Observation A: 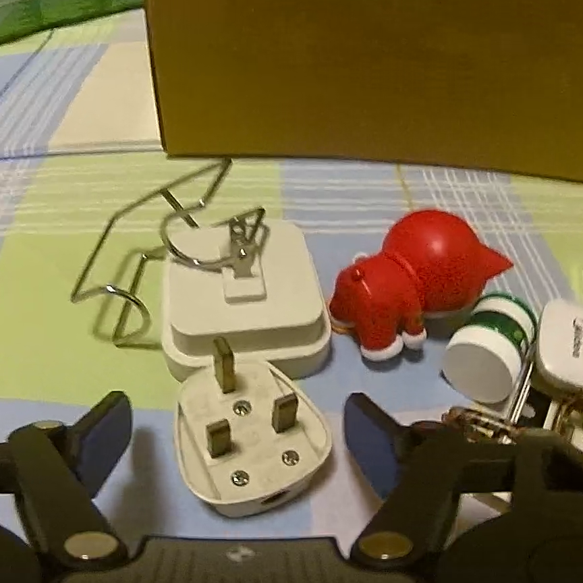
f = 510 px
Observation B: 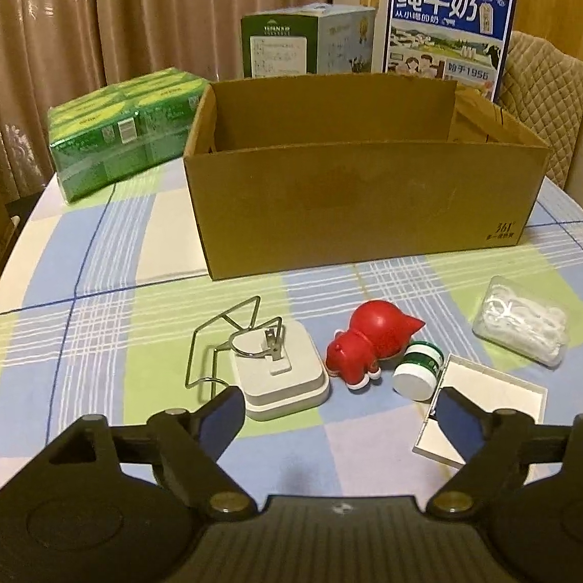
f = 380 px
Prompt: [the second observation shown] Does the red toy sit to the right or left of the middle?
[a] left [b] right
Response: [b]

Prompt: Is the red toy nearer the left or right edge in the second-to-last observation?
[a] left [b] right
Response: [b]

